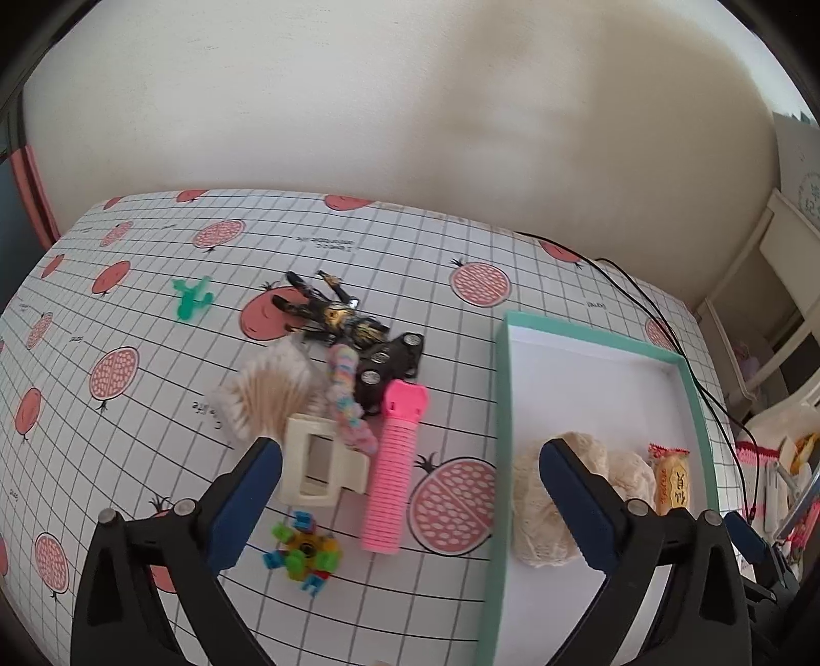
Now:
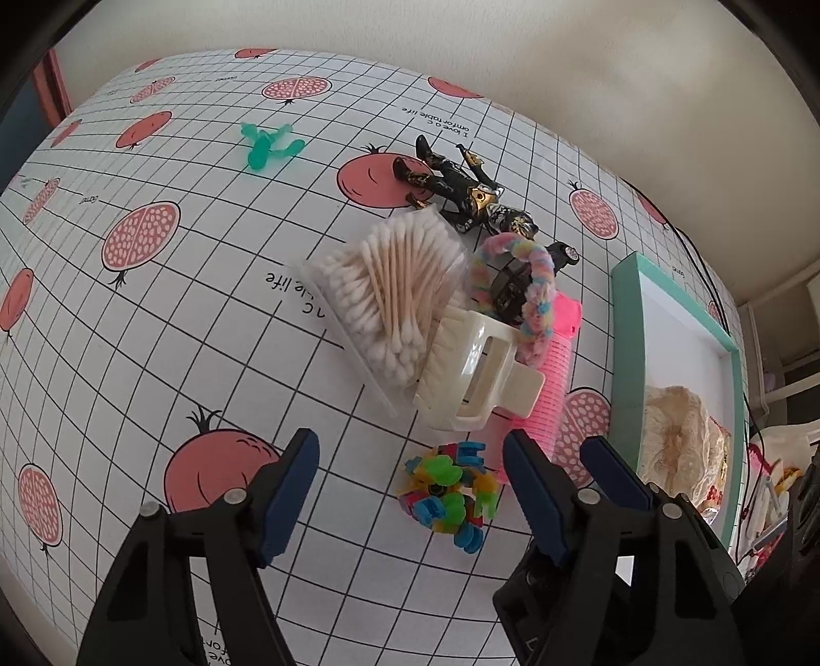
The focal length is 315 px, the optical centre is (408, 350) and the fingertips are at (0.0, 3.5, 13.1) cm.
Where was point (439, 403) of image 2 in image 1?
[284, 486]
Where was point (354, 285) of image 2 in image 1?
[235, 408]
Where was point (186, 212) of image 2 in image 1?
[142, 356]
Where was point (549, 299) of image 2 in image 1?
[346, 396]
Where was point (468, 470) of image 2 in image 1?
[298, 533]
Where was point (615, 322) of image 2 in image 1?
[496, 387]
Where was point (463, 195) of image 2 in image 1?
[320, 317]
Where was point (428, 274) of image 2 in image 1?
[283, 392]
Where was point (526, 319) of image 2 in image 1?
[334, 415]
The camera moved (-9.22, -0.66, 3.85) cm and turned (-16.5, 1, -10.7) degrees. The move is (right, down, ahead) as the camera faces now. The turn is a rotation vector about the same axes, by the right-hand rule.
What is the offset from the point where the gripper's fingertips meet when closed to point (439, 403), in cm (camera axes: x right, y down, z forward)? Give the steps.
In image 1: (284, 486)
Lens distortion: too large to triangulate
Depth ~ 12.7 cm
Right of the camera = (x - centre x) * depth / focal length = (439 - 408) * 12.7 / 315 = 1.2 cm
Down from the camera = (y - centre y) * depth / focal length = (403 - 350) * 12.7 / 315 = 2.1 cm
Offset = (right, down, depth) - fingertips = (1.2, 2.1, 12.7) - (0.0, 3.5, 13.1) = (1.2, -1.4, -0.4) cm
If I closed now, would that point be between the fingertips? maybe
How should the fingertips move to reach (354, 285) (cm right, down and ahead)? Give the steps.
In image 1: (235, 408)
Lens distortion: too large to triangulate
Depth ~ 14.1 cm
Right of the camera = (x - centre x) * depth / focal length = (354 - 408) * 14.1 / 315 = -2.4 cm
Down from the camera = (y - centre y) * depth / focal length = (285 - 350) * 14.1 / 315 = -2.9 cm
Offset = (right, down, depth) - fingertips = (-2.4, -2.9, 14.1) - (0.0, 3.5, 13.1) = (-2.4, -6.4, 1.0) cm
If I closed now, would that point be between the fingertips? no
